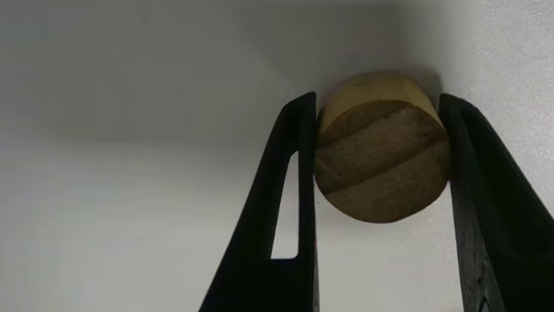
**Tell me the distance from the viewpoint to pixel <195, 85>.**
14 centimetres

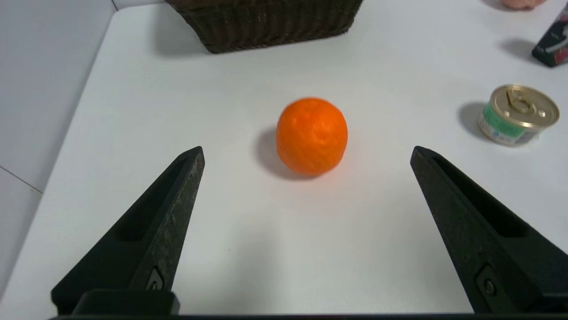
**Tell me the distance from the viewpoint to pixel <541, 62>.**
39 centimetres

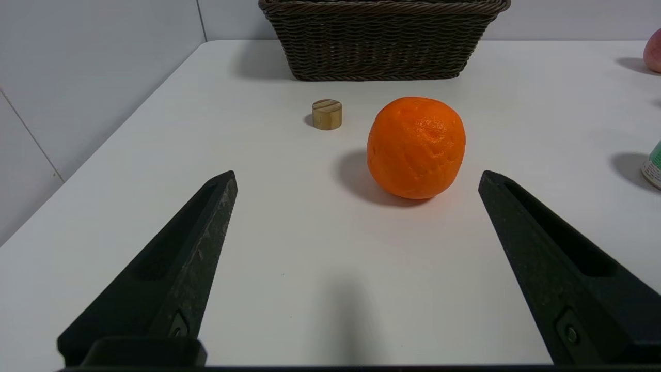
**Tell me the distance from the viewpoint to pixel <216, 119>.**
38 centimetres

